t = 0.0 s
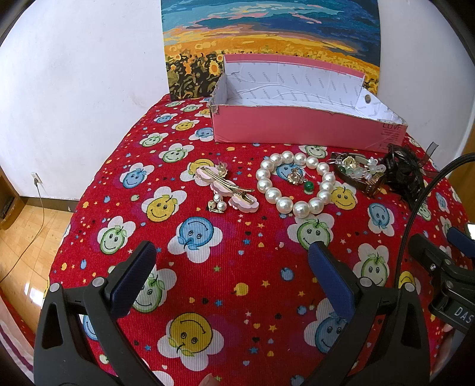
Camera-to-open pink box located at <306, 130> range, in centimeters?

18.6

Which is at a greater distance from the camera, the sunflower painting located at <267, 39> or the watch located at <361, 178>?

sunflower painting

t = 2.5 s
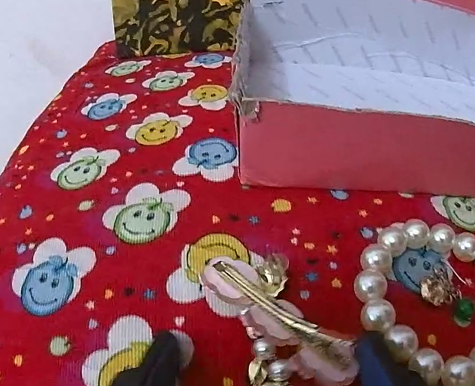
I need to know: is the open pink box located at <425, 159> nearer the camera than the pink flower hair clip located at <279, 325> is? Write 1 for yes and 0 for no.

0

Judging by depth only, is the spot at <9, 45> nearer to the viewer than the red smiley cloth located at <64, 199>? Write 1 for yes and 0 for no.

0

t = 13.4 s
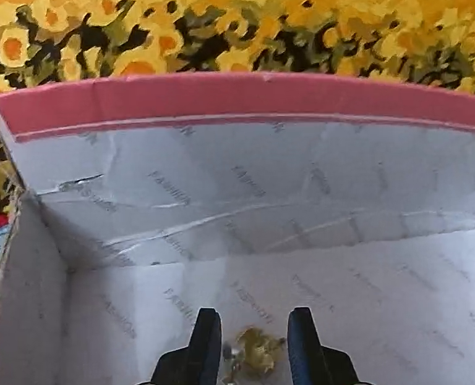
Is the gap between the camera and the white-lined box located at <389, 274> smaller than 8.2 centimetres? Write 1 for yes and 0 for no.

0

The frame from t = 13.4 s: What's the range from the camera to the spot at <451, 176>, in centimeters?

14.7

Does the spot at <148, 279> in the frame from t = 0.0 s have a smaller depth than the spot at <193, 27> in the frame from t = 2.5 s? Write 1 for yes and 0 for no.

1

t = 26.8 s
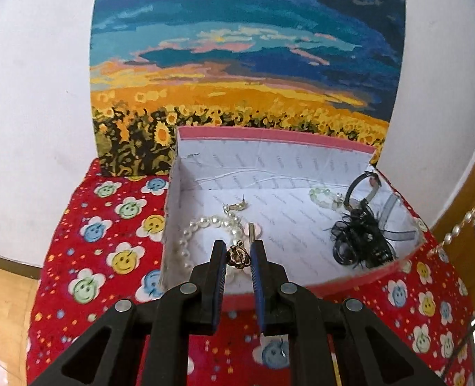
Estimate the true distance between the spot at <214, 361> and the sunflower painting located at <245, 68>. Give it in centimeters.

30.9

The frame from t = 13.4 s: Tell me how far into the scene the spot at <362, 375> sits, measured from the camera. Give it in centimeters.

12.9

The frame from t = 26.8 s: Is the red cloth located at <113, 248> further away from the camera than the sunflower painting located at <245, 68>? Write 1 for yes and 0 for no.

0

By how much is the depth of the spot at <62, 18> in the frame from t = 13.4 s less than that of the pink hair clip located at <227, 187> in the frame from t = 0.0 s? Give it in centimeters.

3.2

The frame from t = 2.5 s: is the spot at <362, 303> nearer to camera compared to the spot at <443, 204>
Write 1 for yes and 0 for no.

1

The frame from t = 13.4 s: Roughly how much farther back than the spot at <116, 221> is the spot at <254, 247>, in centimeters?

2.8

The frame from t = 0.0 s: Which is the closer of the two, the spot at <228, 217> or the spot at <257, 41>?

spot at <228, 217>

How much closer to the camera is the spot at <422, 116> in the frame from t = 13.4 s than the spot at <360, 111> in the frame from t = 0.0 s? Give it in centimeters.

16.8

